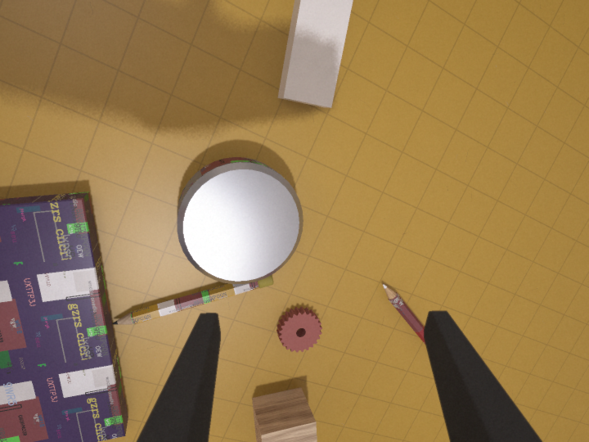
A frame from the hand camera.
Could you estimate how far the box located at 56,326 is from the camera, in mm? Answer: Approx. 285 mm.
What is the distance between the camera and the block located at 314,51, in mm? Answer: Approx. 285 mm.
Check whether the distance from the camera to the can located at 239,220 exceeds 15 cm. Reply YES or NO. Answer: YES.
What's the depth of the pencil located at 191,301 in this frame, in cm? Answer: Approx. 31.7 cm.
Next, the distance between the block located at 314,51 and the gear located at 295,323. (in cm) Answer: Approx. 20.3 cm.
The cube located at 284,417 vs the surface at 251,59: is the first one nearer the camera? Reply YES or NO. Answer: NO.
